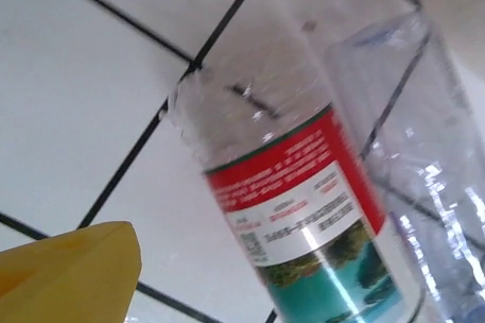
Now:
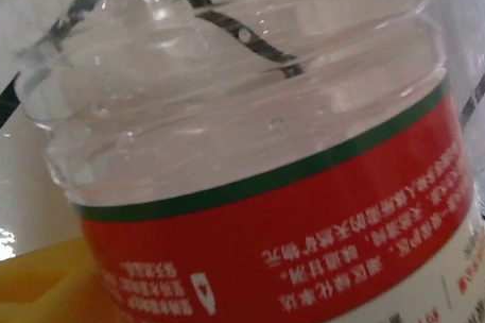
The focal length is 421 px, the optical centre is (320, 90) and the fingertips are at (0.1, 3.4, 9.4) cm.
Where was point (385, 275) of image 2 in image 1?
[292, 181]
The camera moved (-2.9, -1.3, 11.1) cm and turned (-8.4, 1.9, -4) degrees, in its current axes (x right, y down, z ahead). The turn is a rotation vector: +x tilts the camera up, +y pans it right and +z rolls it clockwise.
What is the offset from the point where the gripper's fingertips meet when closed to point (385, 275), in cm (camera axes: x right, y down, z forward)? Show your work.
Same point in image 1: (292, 181)
Lens distortion: small
Corrected for the turn = (292, 181) rotated by (8.4, -1.9, 4) degrees = (275, 116)
Disparity in y = 116 - 275 = -159 px
Pixels from centre = 116 - 90 = 26 px
Depth = (focal length · move down - pixels from centre · move ahead) / disparity = (421 · (-1.3) - 26 · 11.1) / (-159) = (-547.3 - 288.6) / (-159) = -835.9 / (-159) = 5.3 cm
Right of the camera = (x - centre x) · depth / focal length = (385 - 320) · 5.3 / 421 = 0.8 cm
Down from the camera = (y - centre y) · depth / focal length = (275 - 90) · 5.3 / 421 = 2.3 cm
From the fingertips = (right, down, depth) - fingertips = (0.8, 2.3, 5.3) - (0.1, 3.4, 9.4) = (0.7, -1.1, -4.1) cm
Between the fingers? no
